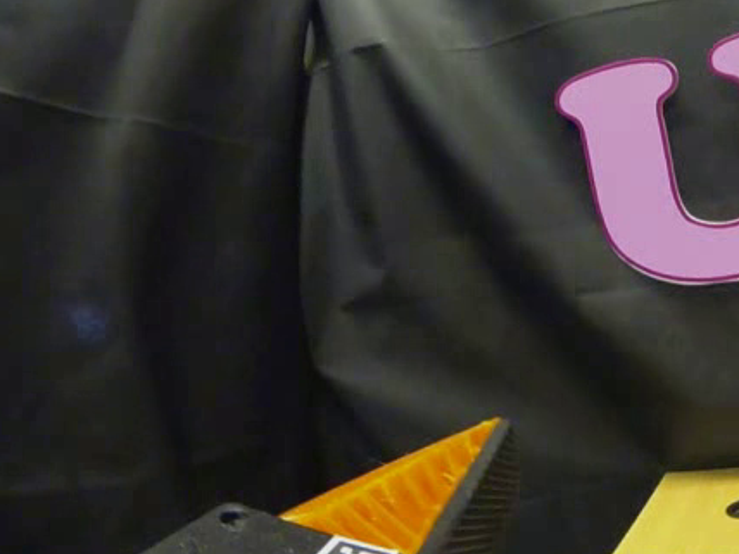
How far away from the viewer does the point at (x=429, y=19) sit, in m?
0.667 m
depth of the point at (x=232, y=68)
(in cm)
69.2 cm
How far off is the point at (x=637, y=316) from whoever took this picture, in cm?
56.7 cm
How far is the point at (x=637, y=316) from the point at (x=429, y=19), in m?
0.508 m
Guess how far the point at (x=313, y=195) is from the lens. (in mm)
808 mm
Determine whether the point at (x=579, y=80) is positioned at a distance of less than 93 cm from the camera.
yes
